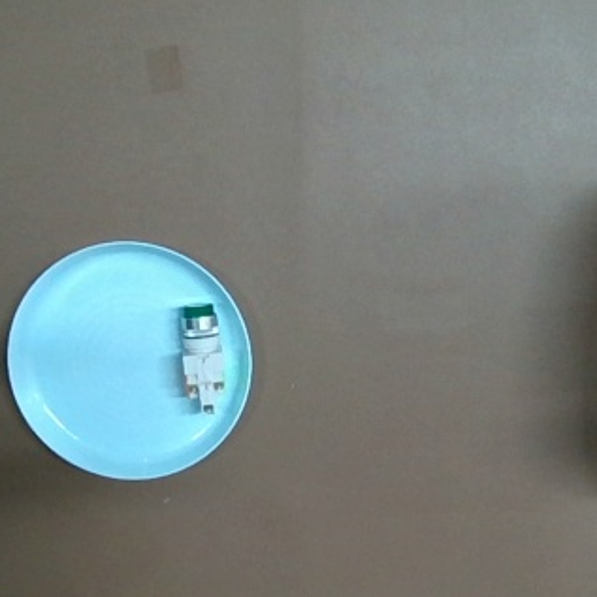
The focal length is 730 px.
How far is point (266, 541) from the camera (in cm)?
61.0
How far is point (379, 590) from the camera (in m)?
0.622
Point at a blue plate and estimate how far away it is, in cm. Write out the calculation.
Pixel: (95, 336)
Edge pixels: (43, 274), (215, 446)
Apparent size = √((215 − 43)² + (446 − 274)²) = 243 px
Physical size ≈ 18.6 cm
Distance from the camera = focal length × physical size ÷ apparent size = 730 × 18.6 ÷ 243 = 55.9 cm
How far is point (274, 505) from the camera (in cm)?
60.3
